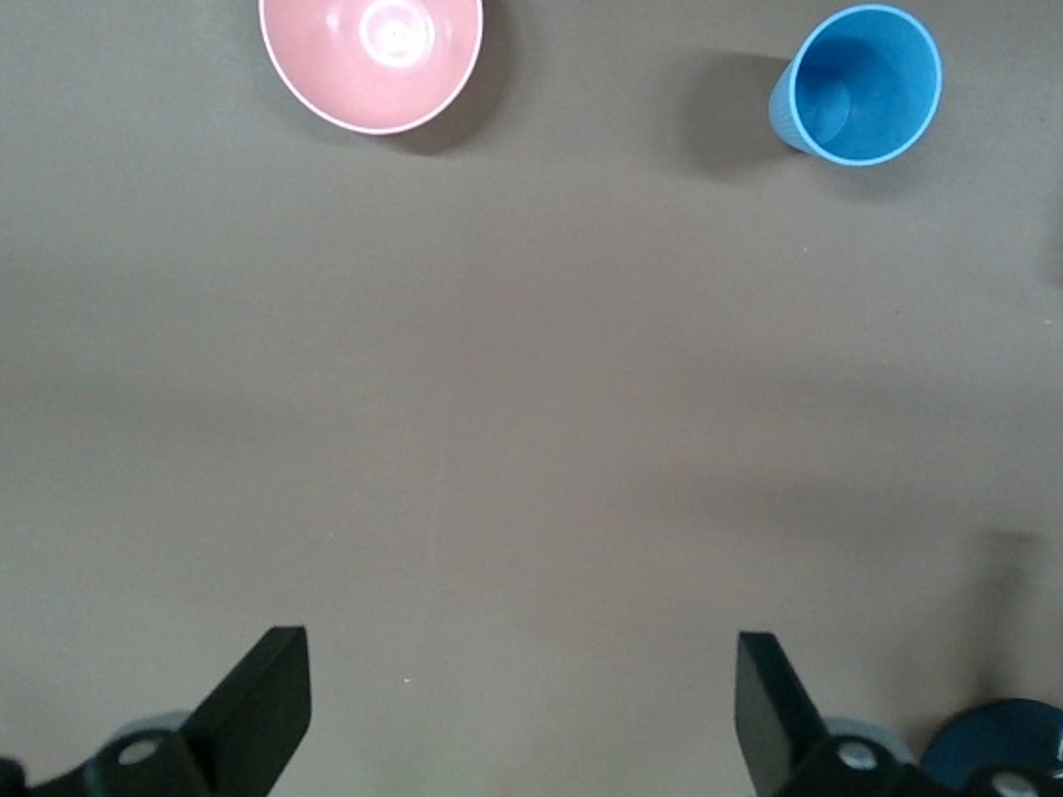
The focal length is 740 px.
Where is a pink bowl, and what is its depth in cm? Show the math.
Location: (372, 16)
Edge pixels: (262, 28), (481, 28)
Apparent size = 481 - 262 = 219 px
Actual size: about 13.2 cm
Depth = focal length * actual size / apparent size = 740 * 13.2 / 219 = 44.6 cm
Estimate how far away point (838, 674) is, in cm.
61.2
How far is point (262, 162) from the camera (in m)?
0.514
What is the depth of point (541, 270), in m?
0.531
